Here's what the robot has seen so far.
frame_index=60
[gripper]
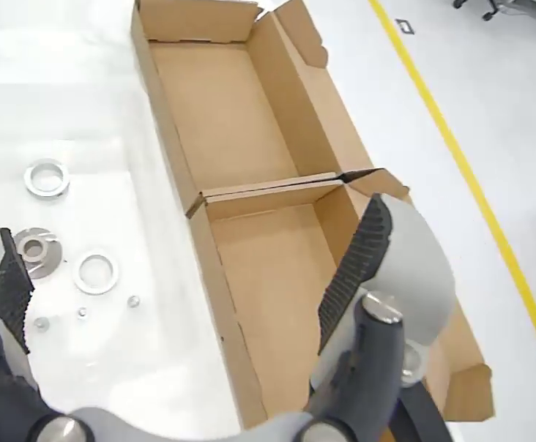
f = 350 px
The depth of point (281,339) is 455 millimeters.
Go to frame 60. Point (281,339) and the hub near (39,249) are 306 millimeters apart.
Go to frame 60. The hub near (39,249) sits 336 millimeters from the camera.
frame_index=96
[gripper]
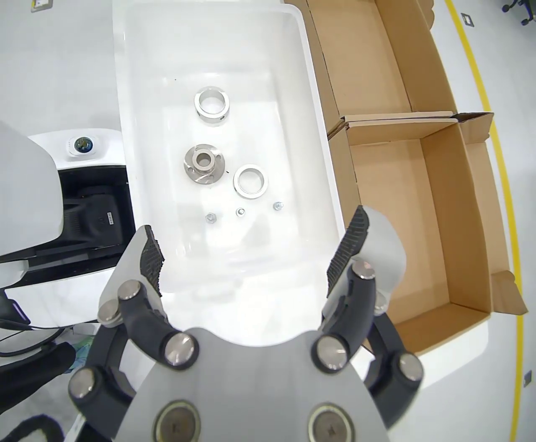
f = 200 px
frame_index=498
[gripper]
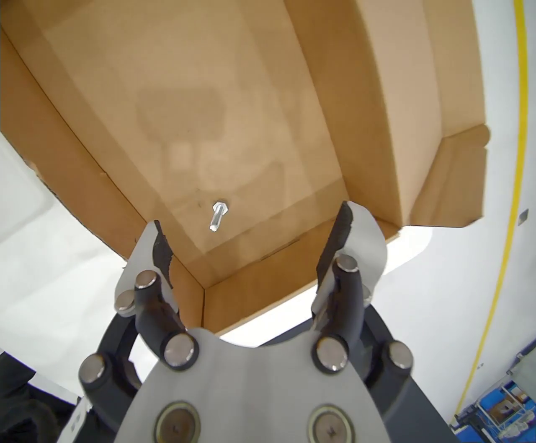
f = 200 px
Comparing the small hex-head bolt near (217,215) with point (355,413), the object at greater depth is the small hex-head bolt near (217,215).
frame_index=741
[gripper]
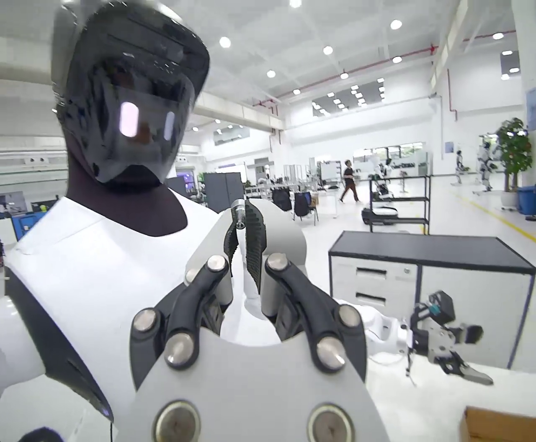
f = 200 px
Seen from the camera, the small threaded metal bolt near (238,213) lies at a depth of 124 millimeters.
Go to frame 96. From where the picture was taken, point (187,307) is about 273 millimeters away.
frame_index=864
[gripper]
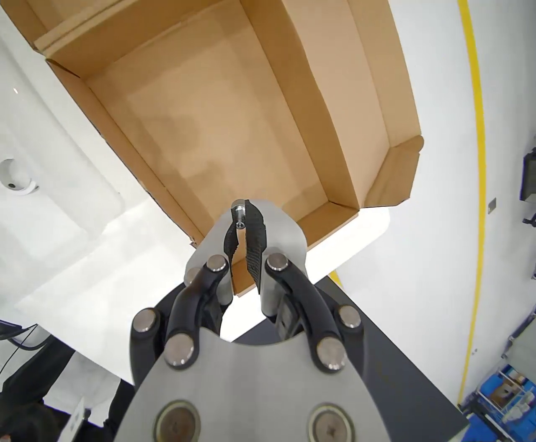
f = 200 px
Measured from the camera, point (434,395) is 550 millimeters away.
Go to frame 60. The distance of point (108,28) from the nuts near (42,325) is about 434 millimeters.
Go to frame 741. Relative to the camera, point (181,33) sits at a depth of 201 millimeters.
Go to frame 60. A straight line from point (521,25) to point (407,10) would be 1483 millimeters long.
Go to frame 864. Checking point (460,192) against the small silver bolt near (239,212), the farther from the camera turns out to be point (460,192).
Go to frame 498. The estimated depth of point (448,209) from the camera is 174 millimeters.
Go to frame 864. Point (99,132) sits 178 millimeters from the camera.
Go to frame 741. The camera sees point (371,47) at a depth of 4536 millimeters.
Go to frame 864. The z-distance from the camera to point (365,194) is 289 millimeters.
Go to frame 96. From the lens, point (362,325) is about 66 millimeters away.
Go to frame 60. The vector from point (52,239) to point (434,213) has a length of 1766 millimeters.
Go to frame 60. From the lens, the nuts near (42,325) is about 328 millimeters away.
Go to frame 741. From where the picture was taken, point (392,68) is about 5315 millimeters away.
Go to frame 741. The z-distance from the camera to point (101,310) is 193 millimeters.
